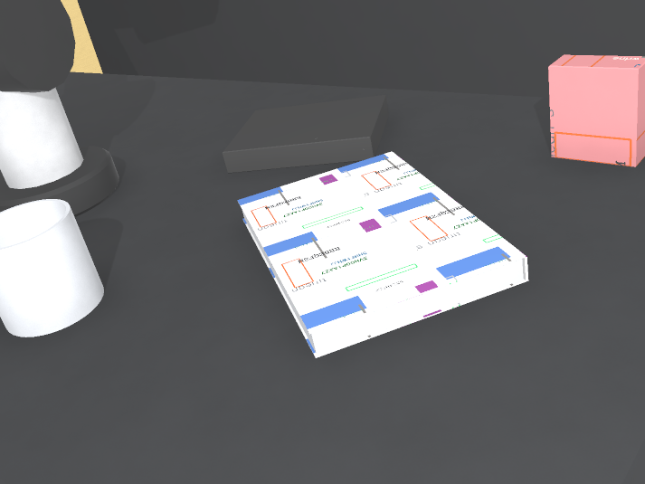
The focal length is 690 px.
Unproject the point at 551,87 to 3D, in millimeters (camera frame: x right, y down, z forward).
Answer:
(189, -128, 572)

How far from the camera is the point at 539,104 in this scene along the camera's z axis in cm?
71.5

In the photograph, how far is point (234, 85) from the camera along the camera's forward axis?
1005 mm

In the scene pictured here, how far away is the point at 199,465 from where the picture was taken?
14.59 inches

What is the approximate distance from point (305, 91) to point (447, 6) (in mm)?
210

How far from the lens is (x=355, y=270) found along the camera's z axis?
1.547ft

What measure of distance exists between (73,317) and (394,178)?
0.280m

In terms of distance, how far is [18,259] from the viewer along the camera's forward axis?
0.482 meters

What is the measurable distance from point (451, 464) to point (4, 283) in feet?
1.109

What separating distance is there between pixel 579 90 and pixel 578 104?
1.2 cm

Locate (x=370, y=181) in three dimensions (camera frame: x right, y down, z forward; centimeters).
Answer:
(4.1, -5.2, 58.8)

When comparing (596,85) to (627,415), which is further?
(596,85)

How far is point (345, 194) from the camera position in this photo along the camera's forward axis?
1.890 feet

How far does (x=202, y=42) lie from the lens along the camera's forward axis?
1.204m

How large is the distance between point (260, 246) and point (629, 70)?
31.5 centimetres

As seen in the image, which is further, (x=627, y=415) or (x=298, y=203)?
(x=298, y=203)

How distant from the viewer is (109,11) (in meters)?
1.329

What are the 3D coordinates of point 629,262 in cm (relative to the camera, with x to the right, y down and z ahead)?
(20.0, 1.4, 45.3)

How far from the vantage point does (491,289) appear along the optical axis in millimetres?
453

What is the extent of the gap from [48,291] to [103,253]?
115 millimetres
